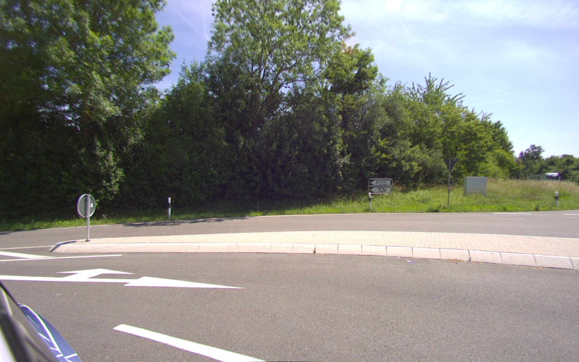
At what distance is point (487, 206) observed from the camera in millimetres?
16282

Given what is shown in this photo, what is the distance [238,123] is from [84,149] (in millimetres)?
8560

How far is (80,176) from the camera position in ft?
51.3

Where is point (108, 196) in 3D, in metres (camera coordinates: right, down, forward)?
(-8.96, 0.80, 15.26)

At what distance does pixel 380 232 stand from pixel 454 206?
10.0 m

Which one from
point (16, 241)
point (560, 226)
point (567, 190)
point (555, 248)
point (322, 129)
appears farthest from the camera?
point (567, 190)

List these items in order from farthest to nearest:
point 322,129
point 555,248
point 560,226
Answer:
point 322,129 > point 560,226 > point 555,248

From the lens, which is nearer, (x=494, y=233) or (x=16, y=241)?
(x=494, y=233)

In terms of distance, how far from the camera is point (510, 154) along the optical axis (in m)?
56.8

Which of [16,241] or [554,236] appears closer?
[554,236]

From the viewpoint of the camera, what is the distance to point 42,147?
1494cm

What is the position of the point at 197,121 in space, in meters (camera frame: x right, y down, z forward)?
(-5.13, -3.37, 17.77)

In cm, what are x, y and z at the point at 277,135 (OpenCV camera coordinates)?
(-45, -258, 1808)

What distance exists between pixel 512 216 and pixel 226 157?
14.6 meters

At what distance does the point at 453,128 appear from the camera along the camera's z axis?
1014 inches

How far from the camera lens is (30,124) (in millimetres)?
15283

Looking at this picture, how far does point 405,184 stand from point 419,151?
2.92 m

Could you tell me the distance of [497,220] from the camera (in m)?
11.6

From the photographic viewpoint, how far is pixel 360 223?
471 inches

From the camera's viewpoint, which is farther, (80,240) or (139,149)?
(139,149)

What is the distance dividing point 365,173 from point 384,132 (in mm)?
3683

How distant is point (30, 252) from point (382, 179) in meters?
18.9

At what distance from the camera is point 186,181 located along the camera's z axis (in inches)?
669
